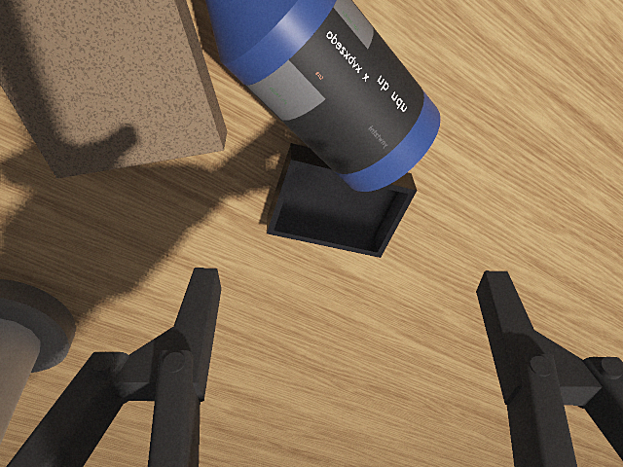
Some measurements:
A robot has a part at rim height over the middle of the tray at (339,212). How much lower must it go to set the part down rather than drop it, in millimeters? 15
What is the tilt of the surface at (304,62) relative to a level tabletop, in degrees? 8
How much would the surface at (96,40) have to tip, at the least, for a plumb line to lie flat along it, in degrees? 90
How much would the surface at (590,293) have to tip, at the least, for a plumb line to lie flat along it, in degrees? 90
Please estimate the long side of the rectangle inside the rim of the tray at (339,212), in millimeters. 71
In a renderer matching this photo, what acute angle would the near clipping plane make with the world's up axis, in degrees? 49
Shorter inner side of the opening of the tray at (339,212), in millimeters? 50
